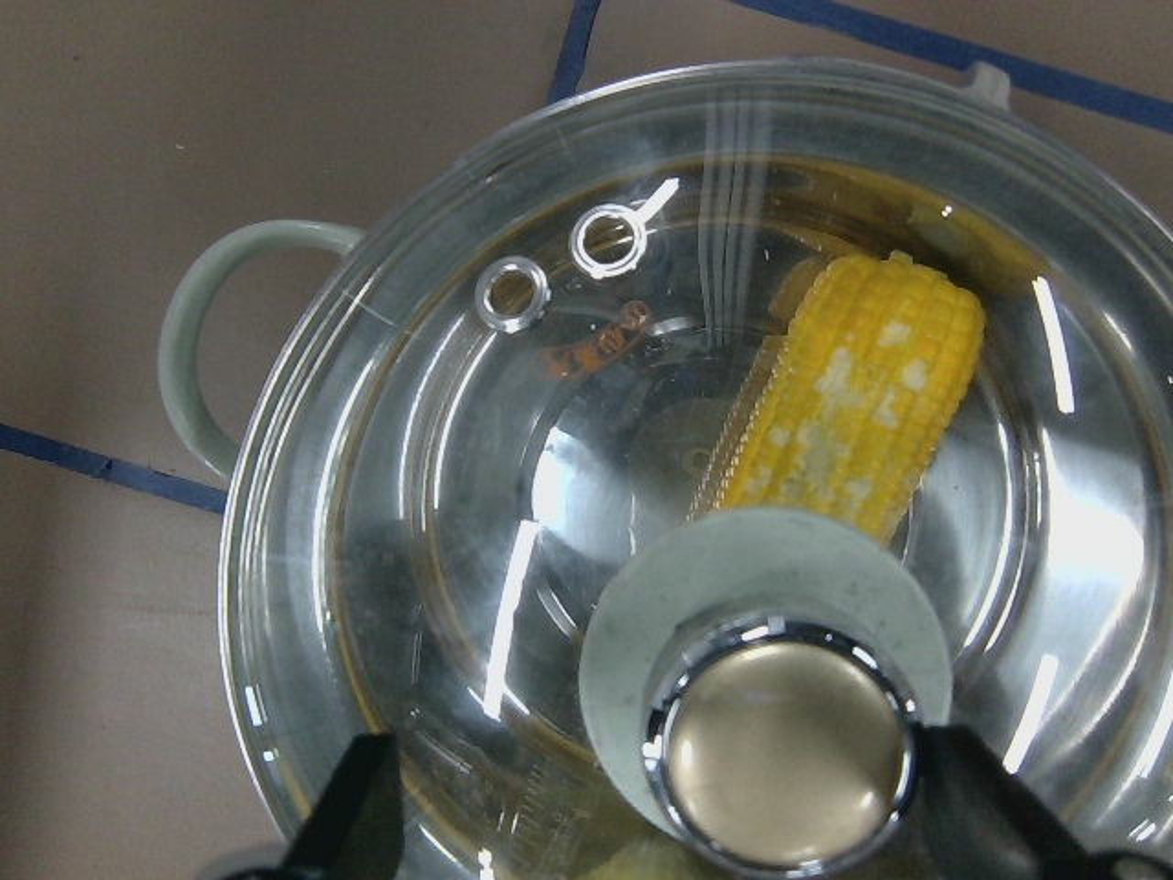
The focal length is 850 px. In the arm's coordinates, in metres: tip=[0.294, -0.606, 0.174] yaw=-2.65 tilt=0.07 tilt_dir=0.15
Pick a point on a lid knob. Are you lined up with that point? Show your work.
Lid knob: at (783, 743)
Going straight down, the gripper lands at: (653, 747)
Gap right in the image ≈ 0.020 m
Gap up in the image ≈ 0.011 m
Image right, in the arm's axes = (cos(yaw), sin(yaw)) = (cos(-2.65), sin(-2.65)) = (-0.882, -0.472)
Image up, in the arm's axes = (-sin(yaw), cos(yaw)) = (0.472, -0.882)
Move = gap right × image right + gap up × image up = 0.020 × (-0.882, -0.472) + 0.011 × (0.472, -0.882) = (-0.012, -0.019) m
New position = tip + move = (0.294, -0.606) + (-0.012, -0.019) = (0.282, -0.625) m
Distance to move = √((-0.012)² + (-0.019)²) = 0.022 m
Lined up (within 0.02 m)? 0.022 ≥ 0.02, so no
